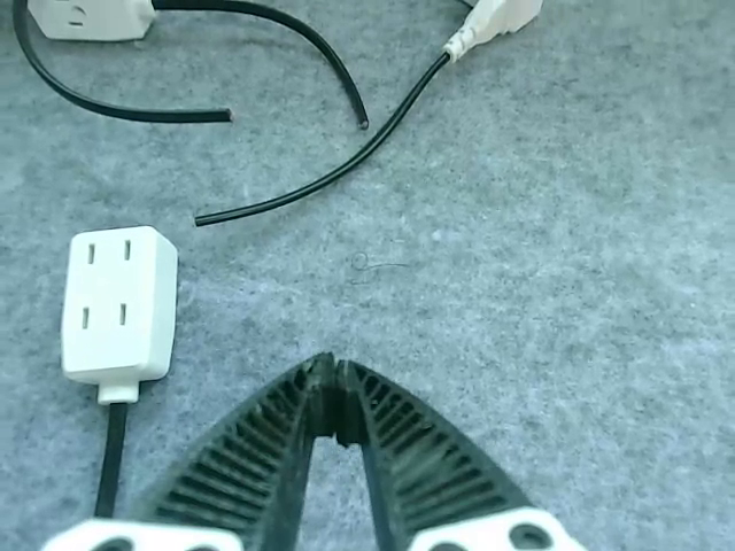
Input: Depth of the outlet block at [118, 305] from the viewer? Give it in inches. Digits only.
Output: 6.4
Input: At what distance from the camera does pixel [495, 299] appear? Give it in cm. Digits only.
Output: 18.4
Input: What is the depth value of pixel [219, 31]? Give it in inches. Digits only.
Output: 9.6
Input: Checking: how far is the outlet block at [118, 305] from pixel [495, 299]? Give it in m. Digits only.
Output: 0.124
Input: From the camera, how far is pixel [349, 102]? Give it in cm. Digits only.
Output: 22.4
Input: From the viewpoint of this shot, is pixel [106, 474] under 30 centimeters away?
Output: Yes
